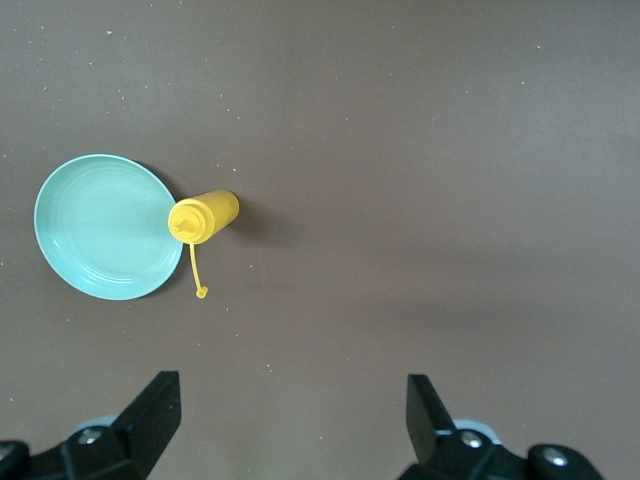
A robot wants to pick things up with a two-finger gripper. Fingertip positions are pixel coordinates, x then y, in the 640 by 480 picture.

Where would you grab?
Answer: [[180, 190], [212, 246]]

